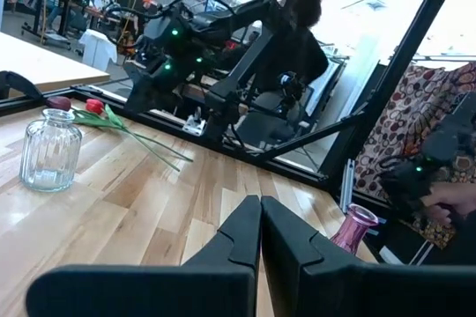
Still short of the pink vase after the jaws advance 30 cm straight ahead?
Answer: No.
how much left or right till im lined up with the pink vase
Answer: Maybe 9.9 cm to the right.
vertical offset, wrist-cam image, gripper line to the pink vase
Answer: Move 10.4 cm down.
